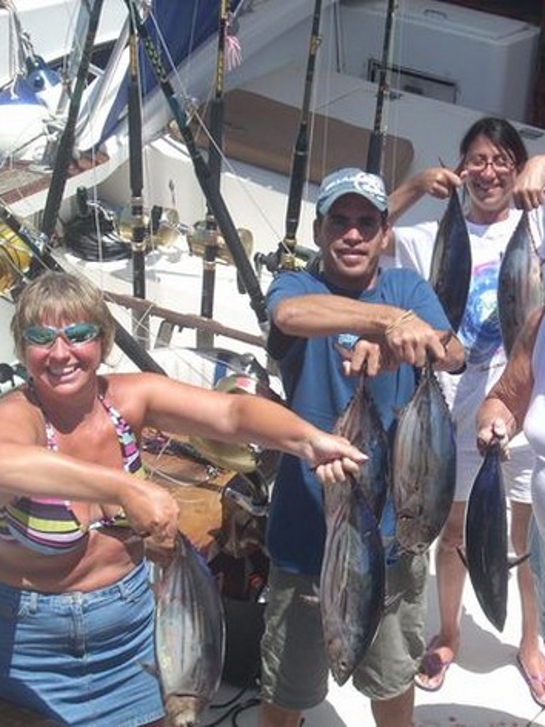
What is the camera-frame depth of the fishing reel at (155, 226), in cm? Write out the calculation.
Opposite edges: (118, 228), (183, 228)
Physical span across the line of sight ≈ 19.0 cm
Span in pixels = 183 − 118 = 65 px
Focal length ≈ 1820 px
Depth = focal length × physical span ÷ span in pixels = 1820 × 19.0 ÷ 65 = 532.0 cm
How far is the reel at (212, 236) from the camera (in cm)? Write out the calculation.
Opposite edges: (186, 233), (253, 249)
Physical span across the line of sight ≈ 20.0 cm
Span in pixels = √((253 − 186)² + (249 − 233)²) = 69 px
Depth = focal length × physical span ÷ span in pixels = 1820 × 20.0 ÷ 69 = 527.5 cm
